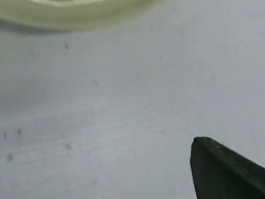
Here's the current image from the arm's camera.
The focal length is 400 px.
What's the distance from my viewpoint to the surface at (x=189, y=116), in millimeters? Just the number.
267
Quick one: depth of the surface at (x=80, y=26), in millimeters? Just the number.
200
Checking: how far is the surface at (x=236, y=87) from my camera right now, in millimeters? Just the number.
281
camera distance: the surface at (x=49, y=97) less than the surface at (x=264, y=119)? Write 1 for yes and 0 for no.
1
distance camera the surface at (x=54, y=149)
(Unit: millimeters) Just the number.
229
Determine whether the surface at (x=23, y=78) is positioned at a distance of less than 100 mm from the camera. Write 1 for yes and 0 for no.
0
